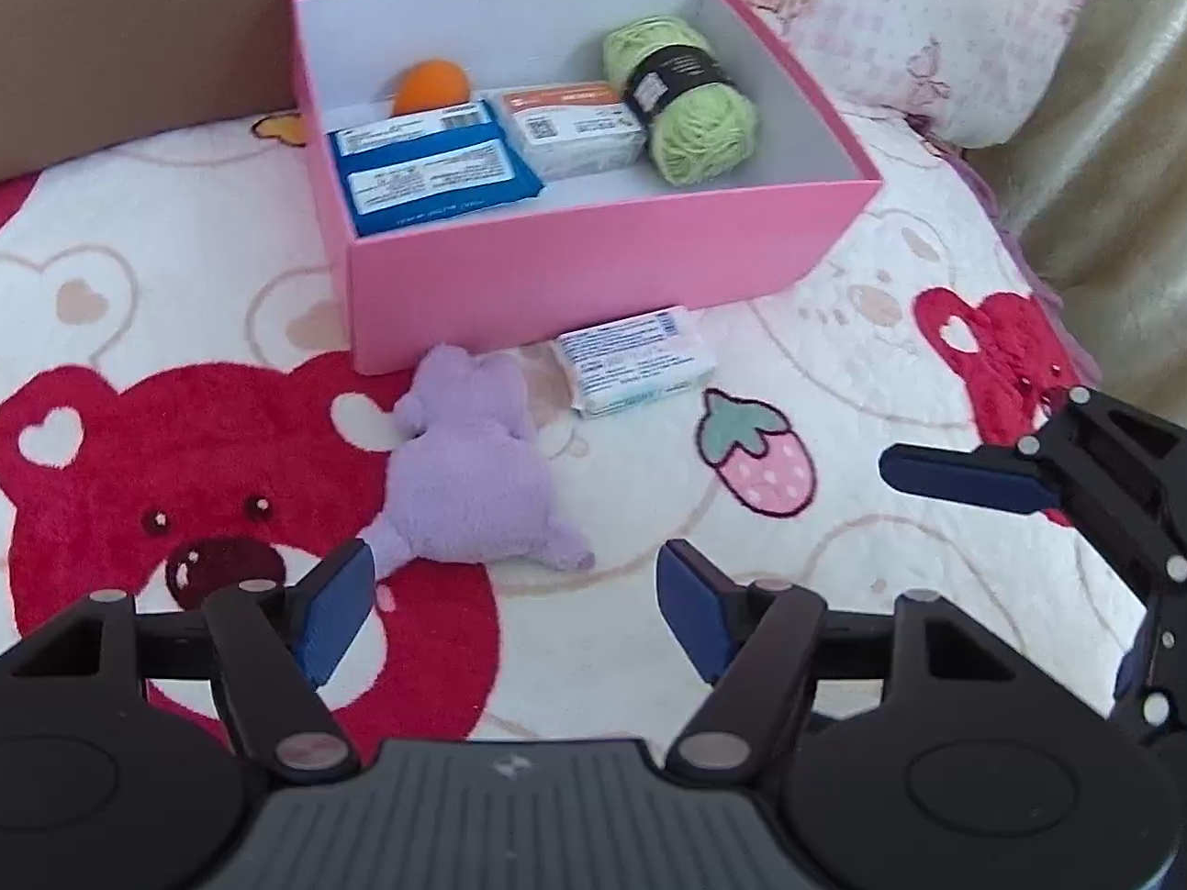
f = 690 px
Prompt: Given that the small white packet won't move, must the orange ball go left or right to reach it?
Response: right

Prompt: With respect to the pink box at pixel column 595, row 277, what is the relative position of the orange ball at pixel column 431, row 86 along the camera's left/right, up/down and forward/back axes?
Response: left 8.8 centimeters / up 13.5 centimeters / forward 7.5 centimeters

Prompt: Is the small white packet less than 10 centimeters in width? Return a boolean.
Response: true

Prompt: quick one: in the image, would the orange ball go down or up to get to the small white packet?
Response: down

